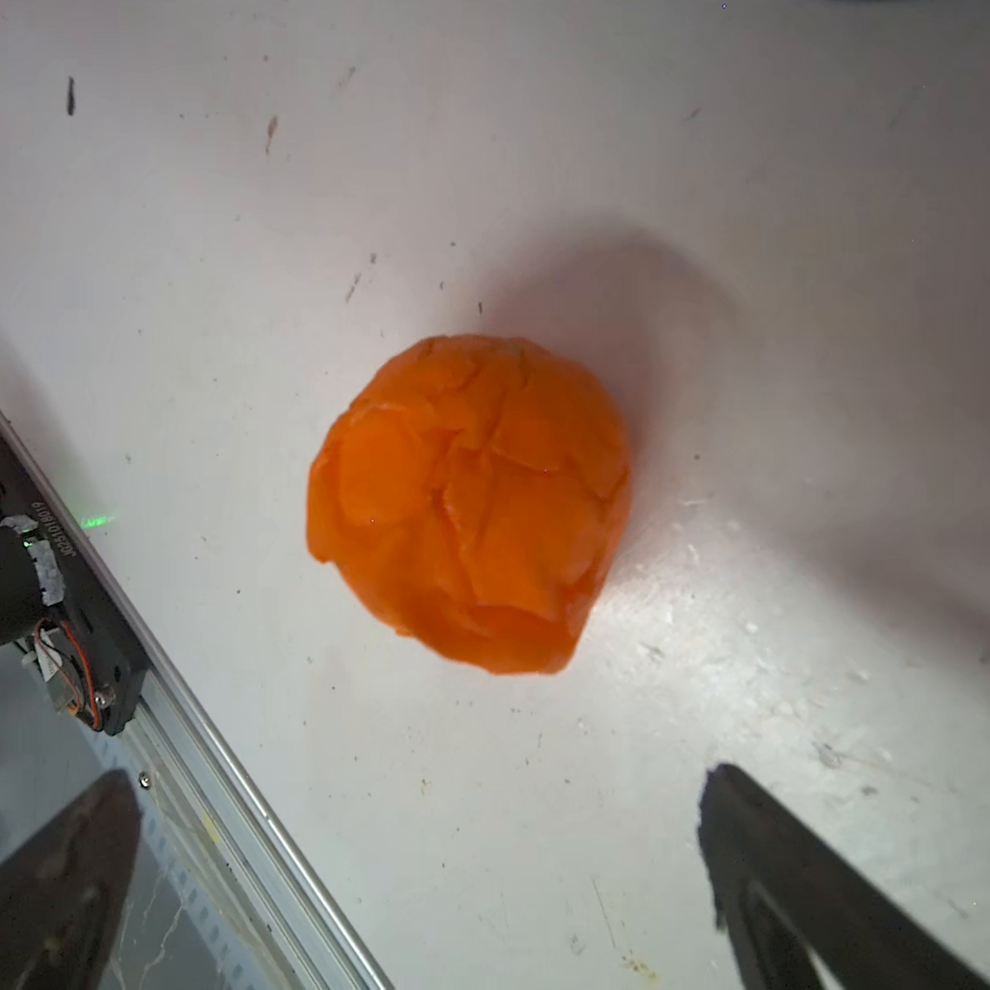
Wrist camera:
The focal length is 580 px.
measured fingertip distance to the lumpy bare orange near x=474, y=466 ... 0.052 meters
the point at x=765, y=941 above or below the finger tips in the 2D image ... below
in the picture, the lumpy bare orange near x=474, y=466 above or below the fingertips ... above
